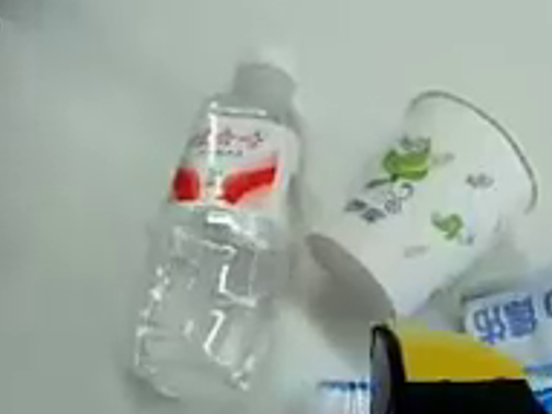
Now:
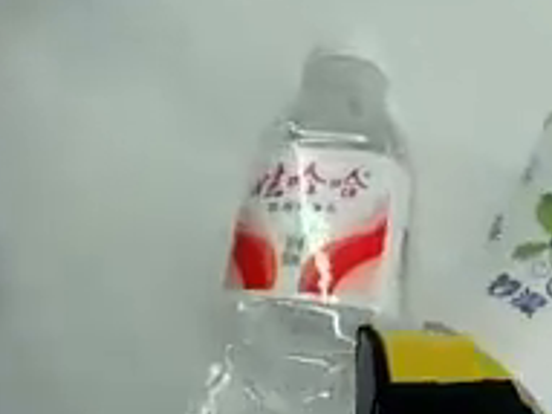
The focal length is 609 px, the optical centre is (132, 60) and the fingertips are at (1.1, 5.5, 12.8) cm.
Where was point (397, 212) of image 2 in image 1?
[286, 160]
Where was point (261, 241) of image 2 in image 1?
[191, 174]
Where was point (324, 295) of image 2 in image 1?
[231, 204]
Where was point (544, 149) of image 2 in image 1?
[401, 125]
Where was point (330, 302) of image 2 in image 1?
[235, 209]
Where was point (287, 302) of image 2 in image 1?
[205, 208]
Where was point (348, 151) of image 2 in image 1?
[253, 120]
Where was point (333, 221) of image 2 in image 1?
[240, 161]
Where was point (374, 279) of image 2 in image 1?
[267, 199]
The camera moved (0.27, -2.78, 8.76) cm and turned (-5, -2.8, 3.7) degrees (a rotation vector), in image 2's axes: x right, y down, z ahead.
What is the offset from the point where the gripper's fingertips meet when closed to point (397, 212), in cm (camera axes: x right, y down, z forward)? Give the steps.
Match in image 1: (286, 160)
Lens distortion: too large to triangulate
Depth by eye: about 15.8 cm
Right of the camera: about 7.5 cm
Down from the camera: about 4.3 cm
Offset = (right, down, depth) - fingertips = (7.5, 4.3, 15.8) - (1.1, 5.5, 12.8) = (6.4, -1.2, 3.0) cm
Between the fingers? no
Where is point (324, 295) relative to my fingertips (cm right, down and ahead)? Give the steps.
Match in image 1: (231, 204)
Lens distortion: too large to triangulate
Depth by eye: about 14.3 cm
Right of the camera: about 5.0 cm
Down from the camera: about 6.1 cm
Offset = (right, down, depth) - fingertips = (5.0, 6.1, 14.3) - (1.1, 5.5, 12.8) = (3.9, 0.6, 1.5) cm
Between the fingers? no
